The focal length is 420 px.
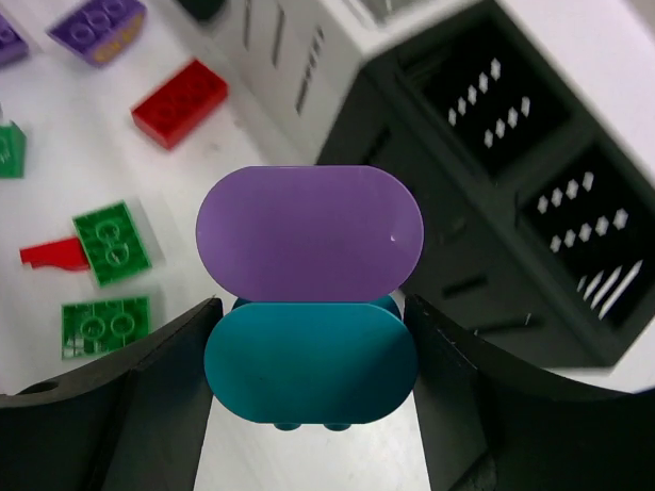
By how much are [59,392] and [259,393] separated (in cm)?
6.0

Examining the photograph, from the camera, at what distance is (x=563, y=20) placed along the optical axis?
453 mm

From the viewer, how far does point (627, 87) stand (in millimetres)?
447

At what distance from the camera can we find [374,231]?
0.384 feet

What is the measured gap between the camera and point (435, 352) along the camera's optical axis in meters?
0.105

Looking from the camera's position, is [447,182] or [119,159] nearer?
[447,182]

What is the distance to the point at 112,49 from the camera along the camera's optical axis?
0.303 m

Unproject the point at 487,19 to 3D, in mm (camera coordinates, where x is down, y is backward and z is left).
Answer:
(-128, -238, -91)

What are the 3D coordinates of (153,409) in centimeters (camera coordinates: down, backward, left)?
(3.5, -8.9, 3.7)

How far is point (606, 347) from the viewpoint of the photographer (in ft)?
0.629

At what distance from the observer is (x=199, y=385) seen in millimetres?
118

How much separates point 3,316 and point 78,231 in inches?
2.64

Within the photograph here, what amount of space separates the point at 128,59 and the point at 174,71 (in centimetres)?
3.4

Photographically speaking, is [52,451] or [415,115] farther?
[415,115]

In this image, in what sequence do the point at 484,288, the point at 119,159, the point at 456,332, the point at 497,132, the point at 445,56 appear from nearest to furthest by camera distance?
the point at 456,332 < the point at 484,288 < the point at 445,56 < the point at 497,132 < the point at 119,159

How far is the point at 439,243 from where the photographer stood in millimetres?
239

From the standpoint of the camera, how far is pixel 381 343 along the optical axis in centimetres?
11.8

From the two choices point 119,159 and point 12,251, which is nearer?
point 12,251

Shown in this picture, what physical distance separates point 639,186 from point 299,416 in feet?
0.726

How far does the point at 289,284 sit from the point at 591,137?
20.1 cm

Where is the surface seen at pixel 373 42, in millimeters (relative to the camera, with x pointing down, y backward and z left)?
(-102, -211, -23)

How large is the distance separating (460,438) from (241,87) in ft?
1.026

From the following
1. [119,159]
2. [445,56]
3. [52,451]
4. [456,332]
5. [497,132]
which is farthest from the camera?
[119,159]
